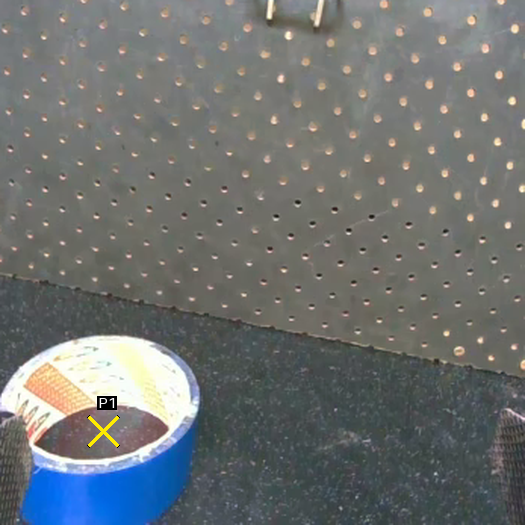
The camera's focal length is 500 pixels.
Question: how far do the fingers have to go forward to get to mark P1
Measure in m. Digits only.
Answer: 0.128

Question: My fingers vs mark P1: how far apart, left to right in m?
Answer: left 0.092

